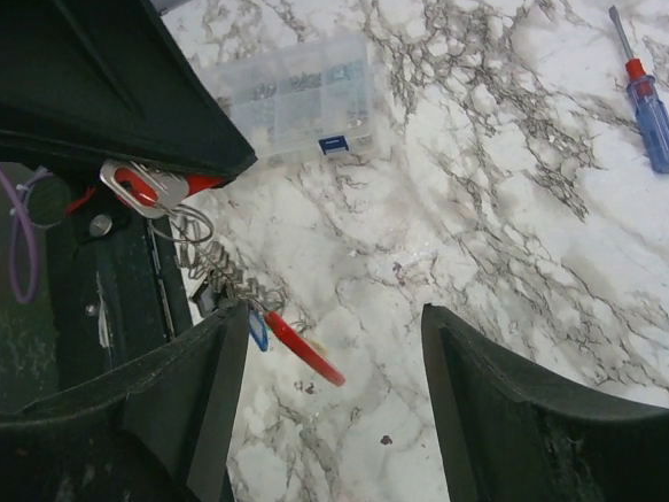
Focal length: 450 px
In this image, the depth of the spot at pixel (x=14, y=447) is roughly 2 inches.
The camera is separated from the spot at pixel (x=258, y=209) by 19 inches.
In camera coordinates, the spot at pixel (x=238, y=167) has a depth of 6 inches.
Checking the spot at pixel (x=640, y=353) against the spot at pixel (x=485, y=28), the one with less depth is the spot at pixel (x=640, y=353).
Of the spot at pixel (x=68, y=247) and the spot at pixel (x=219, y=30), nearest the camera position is the spot at pixel (x=68, y=247).
